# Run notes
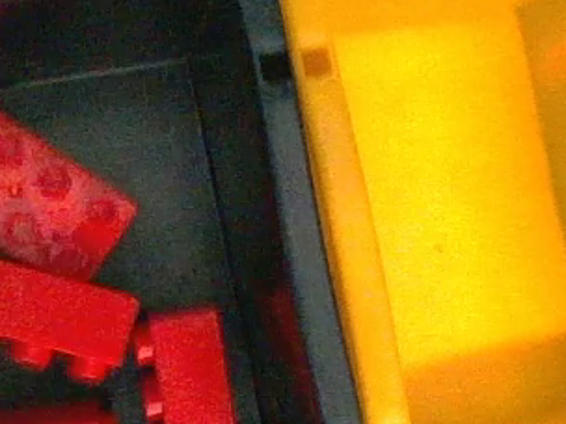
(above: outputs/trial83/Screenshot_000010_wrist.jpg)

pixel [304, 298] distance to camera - 16.2 centimeters.
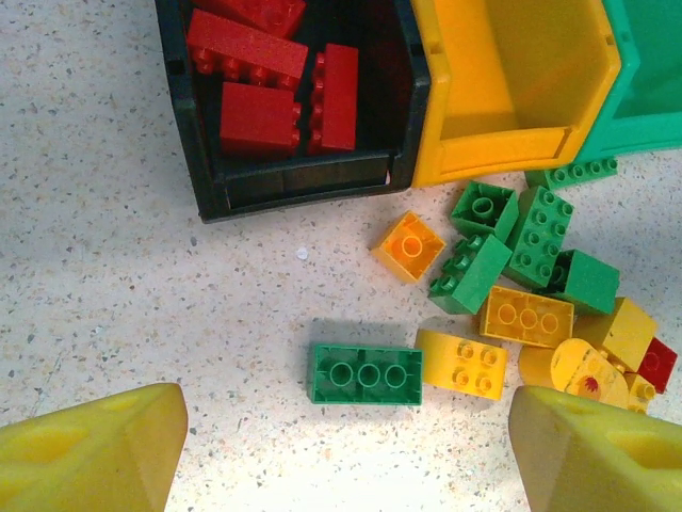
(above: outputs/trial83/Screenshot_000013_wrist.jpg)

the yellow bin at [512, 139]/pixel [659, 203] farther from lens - Pixel [659, 203].
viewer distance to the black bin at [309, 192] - 22.8 centimeters.
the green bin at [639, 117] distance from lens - 27.6 centimeters.
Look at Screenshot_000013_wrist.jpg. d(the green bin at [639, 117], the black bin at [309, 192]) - 23.1 centimeters.
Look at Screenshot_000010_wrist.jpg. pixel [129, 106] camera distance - 23.0 centimeters.
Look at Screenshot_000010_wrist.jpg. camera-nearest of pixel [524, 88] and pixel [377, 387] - Pixel [377, 387].
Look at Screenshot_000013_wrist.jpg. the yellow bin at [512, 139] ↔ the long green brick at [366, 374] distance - 16.5 centimeters.
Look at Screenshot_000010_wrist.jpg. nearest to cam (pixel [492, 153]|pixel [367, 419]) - Pixel [367, 419].
